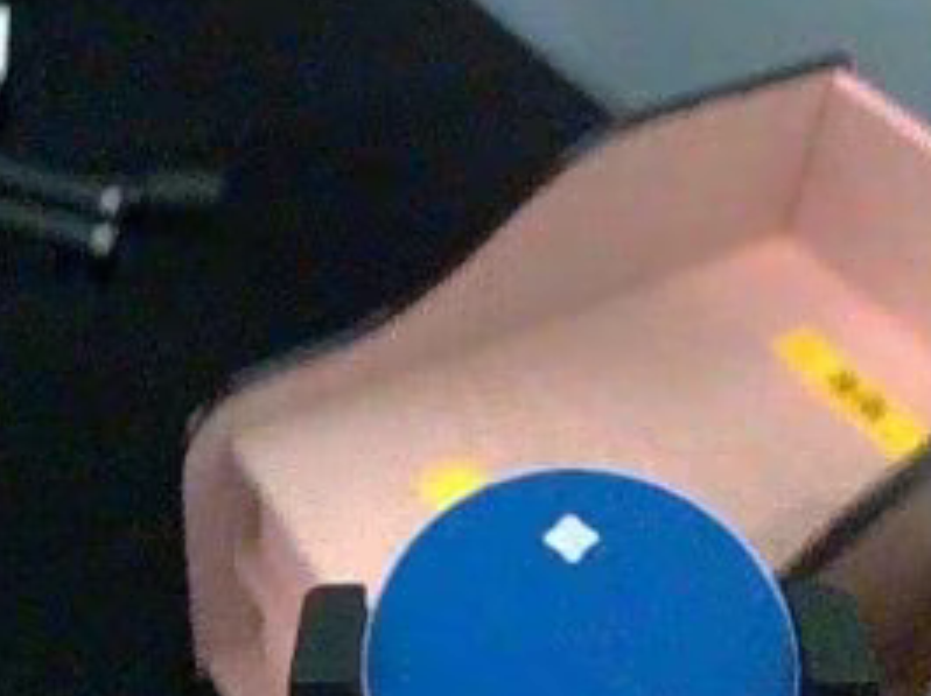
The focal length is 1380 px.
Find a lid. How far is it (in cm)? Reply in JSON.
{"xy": [579, 641], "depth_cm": 15.0}
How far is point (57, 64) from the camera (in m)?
0.576
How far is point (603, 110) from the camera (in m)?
0.603
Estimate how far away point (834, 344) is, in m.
0.358
